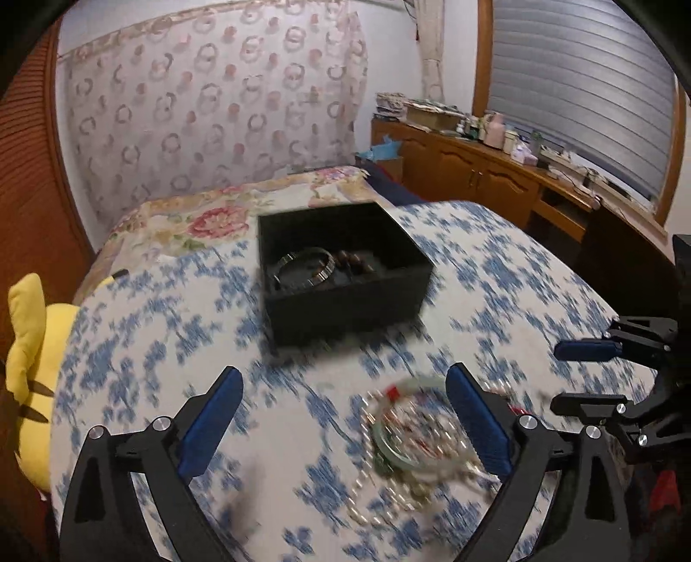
**Order the spot at (453, 273) and the spot at (271, 145) by distance to the camera: which is closest?
(A) the spot at (271, 145)
(B) the spot at (453, 273)**
(B)

**For the spot at (463, 381) and the spot at (480, 366), which is farther from the camera?
(A) the spot at (480, 366)
(B) the spot at (463, 381)**
(A)

**Do you think the spot at (220, 183) or the spot at (228, 285) is closer to the camera?
(A) the spot at (228, 285)
(B) the spot at (220, 183)**
(A)

**How far does the spot at (258, 510) lie from the point of view of this shot?
(A) 2.7 inches
(B) 4.4 inches**
(B)

**If I drew a straight line from the spot at (271, 145) to the spot at (453, 273), how long would it be?
(A) 76.0 inches
(B) 134.9 inches**
(A)

